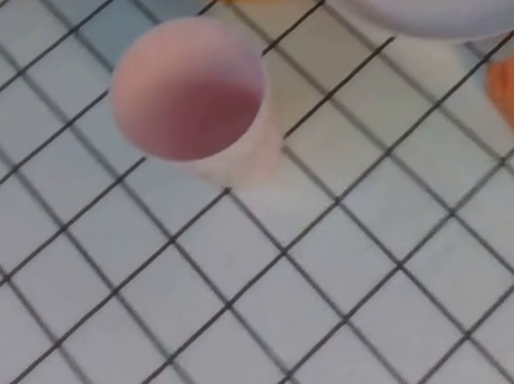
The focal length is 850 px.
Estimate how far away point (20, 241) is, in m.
0.457
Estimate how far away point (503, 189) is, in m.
0.442
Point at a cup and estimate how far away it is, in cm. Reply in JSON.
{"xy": [195, 96], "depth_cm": 44.3}
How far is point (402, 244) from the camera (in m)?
0.436
